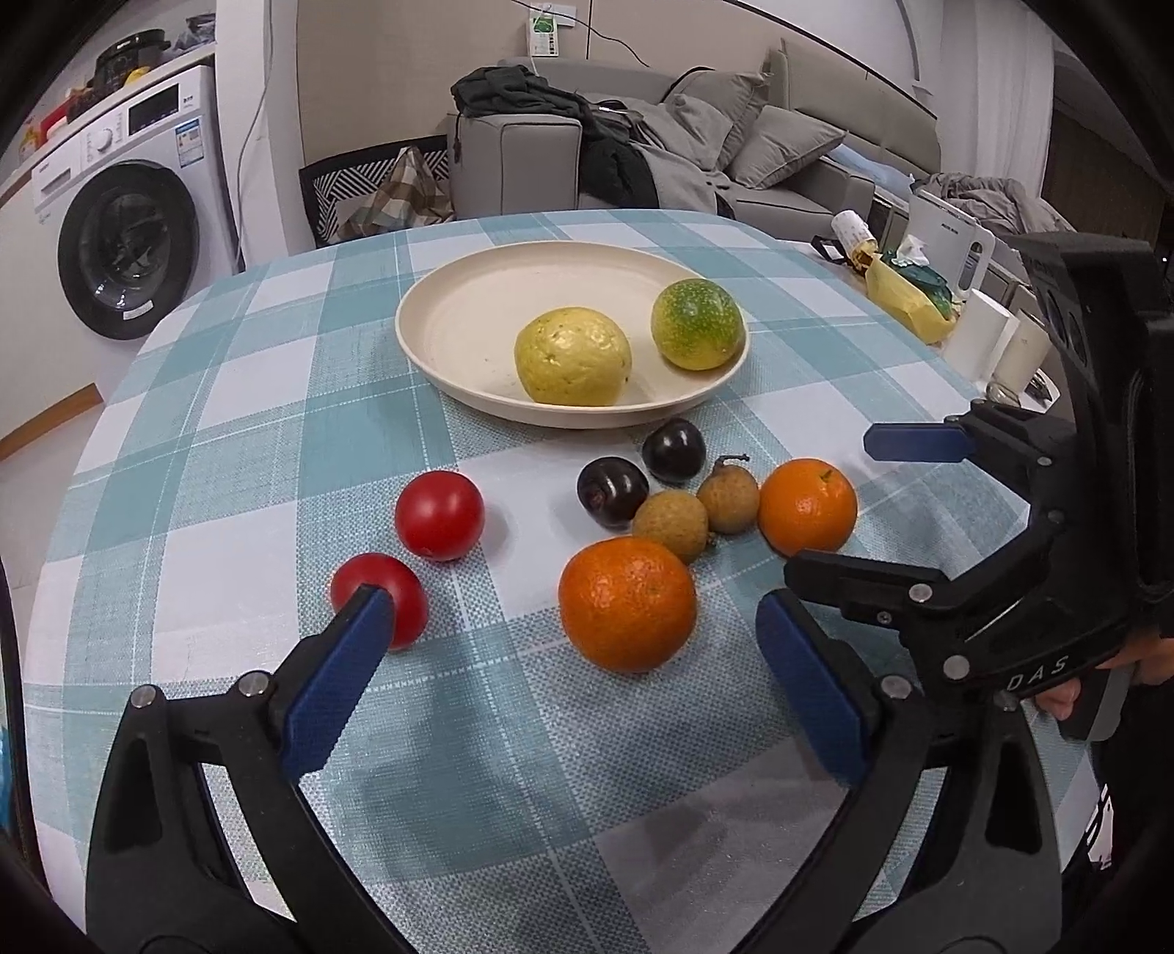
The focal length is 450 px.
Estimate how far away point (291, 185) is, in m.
0.920
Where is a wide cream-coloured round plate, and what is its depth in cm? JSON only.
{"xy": [458, 323], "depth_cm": 25.5}
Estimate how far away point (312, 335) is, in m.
0.257
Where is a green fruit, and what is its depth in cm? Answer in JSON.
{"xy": [698, 329], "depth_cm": 20.8}
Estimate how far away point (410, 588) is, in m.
0.126
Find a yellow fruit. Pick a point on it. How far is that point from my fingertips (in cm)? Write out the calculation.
Where the fingertips would meet: pixel (573, 577), depth: about 13.1 cm
Yellow fruit: pixel (670, 518), depth: about 14.3 cm
Ahead = object depth - fingertip depth = 14.3 - 13.1 = 1.2 cm
Right of the fingertips: about 3.1 cm
Down from the fingertips: about -1.6 cm
Distance = sqrt(ahead^2 + right^2 + down^2) = sqrt(1.2^2 + 3.1^2 + (-1.6)^2) = 3.7 cm
